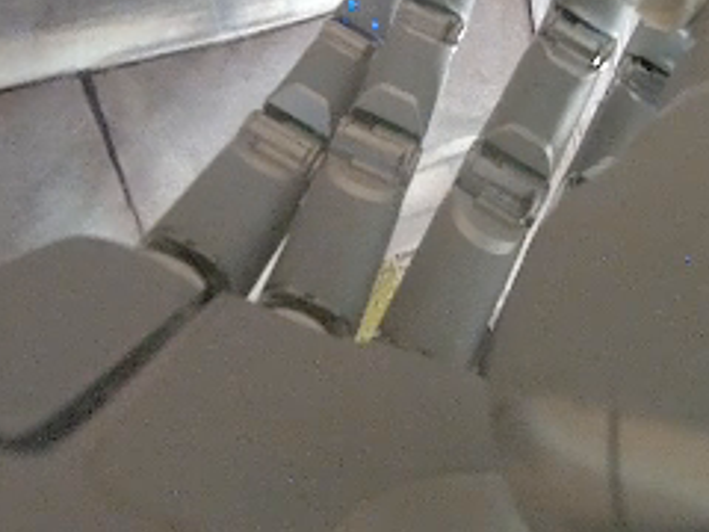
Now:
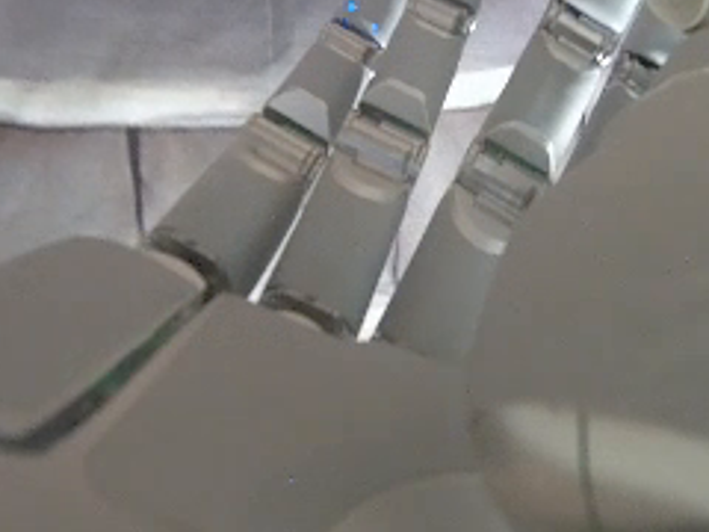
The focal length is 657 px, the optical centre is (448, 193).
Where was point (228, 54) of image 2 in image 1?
out of view
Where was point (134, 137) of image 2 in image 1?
[88, 80]
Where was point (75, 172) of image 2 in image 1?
[39, 128]
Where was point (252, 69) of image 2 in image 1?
out of view
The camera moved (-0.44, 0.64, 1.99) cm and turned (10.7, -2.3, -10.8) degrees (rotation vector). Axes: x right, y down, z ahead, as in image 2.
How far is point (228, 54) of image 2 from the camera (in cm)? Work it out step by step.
In image 1: out of view, so can't triangulate
Estimated depth ~ 44.3 cm
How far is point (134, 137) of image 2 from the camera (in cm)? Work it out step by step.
In image 1: (88, 80)
Lens distortion: small, but non-square pixels can throw off triangulation
Estimated depth ~ 42.9 cm
